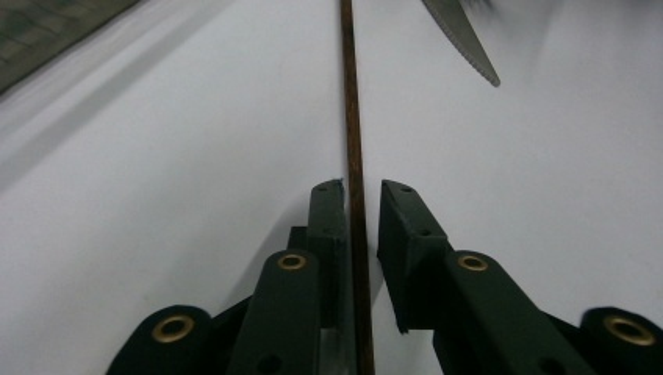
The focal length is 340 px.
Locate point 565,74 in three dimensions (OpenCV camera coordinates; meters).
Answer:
(0.118, -0.057, 0.170)

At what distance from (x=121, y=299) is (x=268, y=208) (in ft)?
0.165

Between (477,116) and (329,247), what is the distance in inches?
4.26

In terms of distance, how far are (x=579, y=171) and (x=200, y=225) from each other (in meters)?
0.150

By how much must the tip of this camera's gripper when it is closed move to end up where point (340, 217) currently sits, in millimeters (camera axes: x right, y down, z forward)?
(-8, 0, -32)

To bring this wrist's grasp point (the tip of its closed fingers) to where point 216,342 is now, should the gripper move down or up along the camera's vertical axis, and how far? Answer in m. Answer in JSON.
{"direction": "down", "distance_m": 0.020}

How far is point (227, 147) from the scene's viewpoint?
0.126 metres

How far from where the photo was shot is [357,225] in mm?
98

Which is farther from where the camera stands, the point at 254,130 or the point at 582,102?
the point at 582,102

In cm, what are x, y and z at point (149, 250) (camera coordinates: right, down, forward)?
(-5.7, 2.0, 10.5)

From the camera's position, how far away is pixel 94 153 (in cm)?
11.9

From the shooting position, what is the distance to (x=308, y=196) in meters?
0.120

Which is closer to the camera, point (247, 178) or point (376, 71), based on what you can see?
point (247, 178)

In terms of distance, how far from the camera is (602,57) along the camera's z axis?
0.179 m

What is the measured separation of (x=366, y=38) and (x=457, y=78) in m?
0.048

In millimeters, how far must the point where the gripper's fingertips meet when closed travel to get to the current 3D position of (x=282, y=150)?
38

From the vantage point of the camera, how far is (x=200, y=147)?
125 mm

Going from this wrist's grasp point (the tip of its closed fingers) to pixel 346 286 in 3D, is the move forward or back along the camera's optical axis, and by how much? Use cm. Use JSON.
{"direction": "back", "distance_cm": 2.6}

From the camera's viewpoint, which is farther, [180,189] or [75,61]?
[75,61]

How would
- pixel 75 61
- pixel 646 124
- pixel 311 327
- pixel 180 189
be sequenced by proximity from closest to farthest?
pixel 311 327 < pixel 180 189 < pixel 75 61 < pixel 646 124

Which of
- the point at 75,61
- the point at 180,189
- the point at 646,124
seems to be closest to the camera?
the point at 180,189

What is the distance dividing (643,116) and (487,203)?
0.104 metres

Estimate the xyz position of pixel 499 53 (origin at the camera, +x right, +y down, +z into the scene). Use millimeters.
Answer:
(85, -68, 172)

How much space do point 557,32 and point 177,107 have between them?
201mm

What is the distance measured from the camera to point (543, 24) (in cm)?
18.8

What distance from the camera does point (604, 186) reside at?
138 mm

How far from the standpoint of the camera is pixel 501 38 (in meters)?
0.178
